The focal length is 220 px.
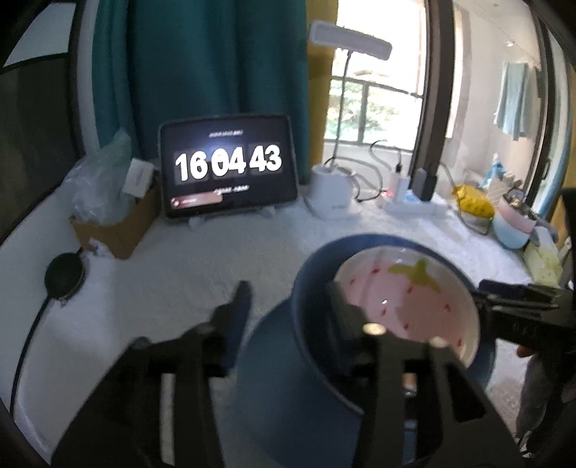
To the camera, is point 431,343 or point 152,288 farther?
point 152,288

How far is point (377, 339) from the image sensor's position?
0.070 meters

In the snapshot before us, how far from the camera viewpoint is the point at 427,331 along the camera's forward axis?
0.480ft

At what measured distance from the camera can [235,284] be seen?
265mm

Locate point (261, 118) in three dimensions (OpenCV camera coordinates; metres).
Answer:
(-0.045, -0.214, 0.373)

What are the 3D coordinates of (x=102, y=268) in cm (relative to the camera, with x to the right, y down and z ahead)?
(-29.0, 5.7, 25.4)

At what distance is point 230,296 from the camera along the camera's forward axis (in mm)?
250

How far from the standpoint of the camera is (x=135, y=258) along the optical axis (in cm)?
28.1

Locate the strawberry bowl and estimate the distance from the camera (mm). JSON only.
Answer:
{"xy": [407, 299], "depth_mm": 172}

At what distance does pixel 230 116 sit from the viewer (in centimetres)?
35.4

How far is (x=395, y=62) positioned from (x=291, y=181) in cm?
212.8

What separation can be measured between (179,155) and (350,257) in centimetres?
32.7

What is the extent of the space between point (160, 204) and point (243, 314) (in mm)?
358

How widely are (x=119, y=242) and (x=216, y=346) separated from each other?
0.287 m

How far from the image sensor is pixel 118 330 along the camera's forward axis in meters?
0.185

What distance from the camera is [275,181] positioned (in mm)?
396

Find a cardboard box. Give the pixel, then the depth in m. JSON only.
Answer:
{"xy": [115, 223], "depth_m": 0.245}

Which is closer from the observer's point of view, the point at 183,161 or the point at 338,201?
the point at 183,161

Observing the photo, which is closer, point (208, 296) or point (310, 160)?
point (208, 296)

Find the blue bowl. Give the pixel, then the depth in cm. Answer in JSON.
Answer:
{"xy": [310, 288], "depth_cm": 14.9}
